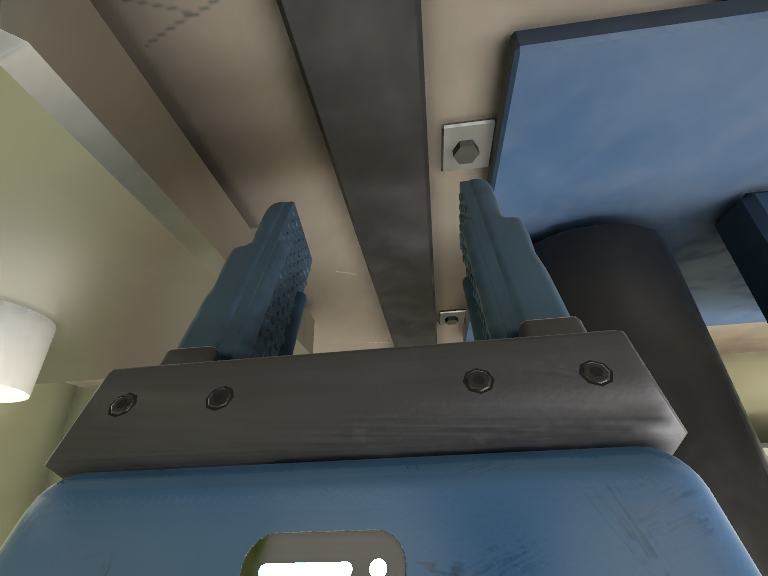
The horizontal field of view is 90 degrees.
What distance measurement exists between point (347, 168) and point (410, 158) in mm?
29

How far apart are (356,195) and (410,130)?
46mm

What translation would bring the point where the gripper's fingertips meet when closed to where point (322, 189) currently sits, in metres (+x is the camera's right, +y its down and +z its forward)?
(-0.031, -0.027, 0.055)

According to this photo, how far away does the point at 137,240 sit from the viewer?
0.16 meters

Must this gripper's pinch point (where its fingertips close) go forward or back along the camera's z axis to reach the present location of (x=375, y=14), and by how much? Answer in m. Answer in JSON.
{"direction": "back", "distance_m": 0.030}

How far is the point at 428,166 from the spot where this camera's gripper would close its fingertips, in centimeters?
4.9

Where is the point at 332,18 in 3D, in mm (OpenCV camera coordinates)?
(-16, -85, 122)

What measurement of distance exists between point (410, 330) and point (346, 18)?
26.7 centimetres

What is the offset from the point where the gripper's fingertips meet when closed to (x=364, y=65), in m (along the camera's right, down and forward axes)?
(-0.005, -0.053, -0.016)

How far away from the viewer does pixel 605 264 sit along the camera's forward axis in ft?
0.65

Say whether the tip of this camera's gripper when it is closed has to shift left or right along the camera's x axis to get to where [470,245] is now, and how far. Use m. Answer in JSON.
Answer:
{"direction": "right", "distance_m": 0.026}

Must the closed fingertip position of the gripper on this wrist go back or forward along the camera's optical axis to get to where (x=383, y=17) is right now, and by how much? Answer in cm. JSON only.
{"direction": "back", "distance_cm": 2.9}

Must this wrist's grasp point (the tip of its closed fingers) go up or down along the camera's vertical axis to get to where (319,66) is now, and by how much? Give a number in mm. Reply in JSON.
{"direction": "up", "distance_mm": 52}

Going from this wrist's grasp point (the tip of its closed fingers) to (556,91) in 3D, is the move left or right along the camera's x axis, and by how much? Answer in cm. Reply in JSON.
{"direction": "right", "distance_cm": 6.7}

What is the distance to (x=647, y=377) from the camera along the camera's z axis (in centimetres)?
5.8

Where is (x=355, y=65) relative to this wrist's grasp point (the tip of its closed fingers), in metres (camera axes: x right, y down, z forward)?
(-0.009, -0.053, -0.016)

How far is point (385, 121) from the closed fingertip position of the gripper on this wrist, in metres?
0.04

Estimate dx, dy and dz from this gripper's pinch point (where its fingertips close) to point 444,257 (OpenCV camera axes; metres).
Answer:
(0.044, 0.004, 0.119)

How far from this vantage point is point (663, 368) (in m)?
0.17

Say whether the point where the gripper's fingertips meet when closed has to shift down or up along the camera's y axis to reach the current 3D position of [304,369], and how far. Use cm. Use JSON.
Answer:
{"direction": "down", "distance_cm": 4.0}
